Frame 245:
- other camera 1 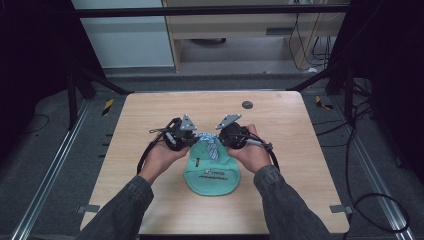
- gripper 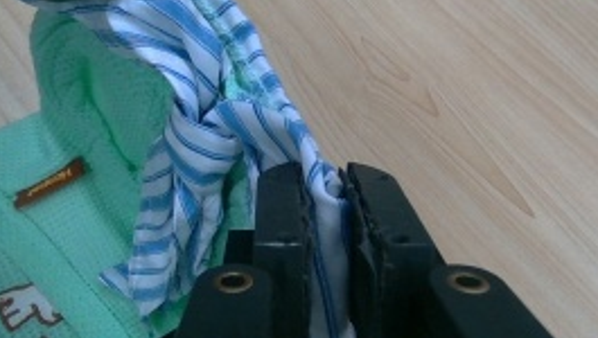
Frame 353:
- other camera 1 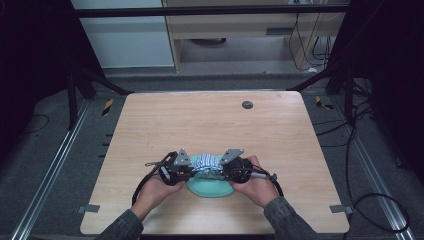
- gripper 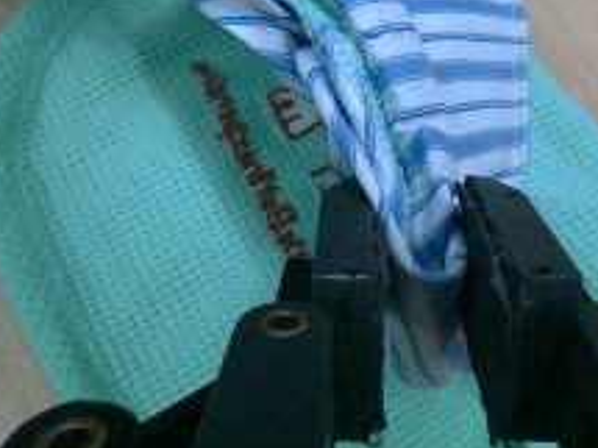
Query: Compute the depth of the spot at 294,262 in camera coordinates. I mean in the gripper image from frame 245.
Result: approx. 7.3 centimetres
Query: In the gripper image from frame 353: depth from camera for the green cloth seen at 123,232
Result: approx. 15.8 centimetres
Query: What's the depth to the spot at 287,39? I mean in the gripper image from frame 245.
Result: approx. 26.8 centimetres
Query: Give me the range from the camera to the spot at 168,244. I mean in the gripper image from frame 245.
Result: approx. 12.8 centimetres
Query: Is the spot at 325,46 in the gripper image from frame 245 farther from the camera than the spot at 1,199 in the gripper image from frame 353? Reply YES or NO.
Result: YES
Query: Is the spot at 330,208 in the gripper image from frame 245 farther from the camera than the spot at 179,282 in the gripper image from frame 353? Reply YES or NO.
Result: NO
